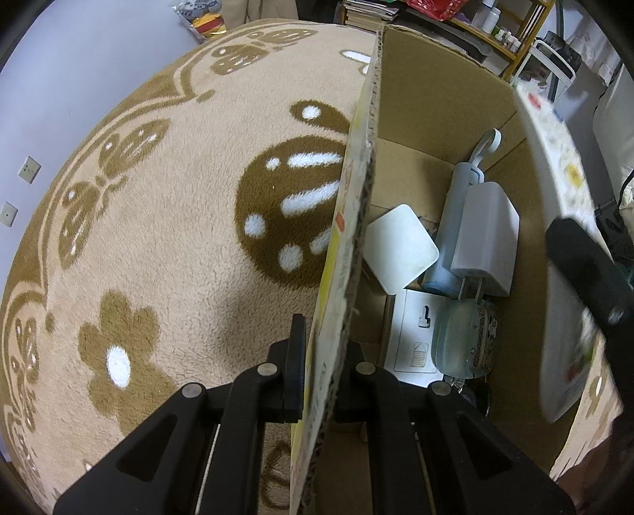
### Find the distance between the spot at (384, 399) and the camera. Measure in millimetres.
Roughly 63mm.

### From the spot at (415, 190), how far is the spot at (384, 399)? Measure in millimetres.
Roughly 157mm.

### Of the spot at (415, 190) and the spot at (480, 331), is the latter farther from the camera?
No.

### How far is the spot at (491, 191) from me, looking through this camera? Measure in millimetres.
Roughly 125mm.

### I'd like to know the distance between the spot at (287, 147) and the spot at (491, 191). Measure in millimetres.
Roughly 155mm.

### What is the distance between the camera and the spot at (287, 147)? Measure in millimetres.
Roughly 181mm.

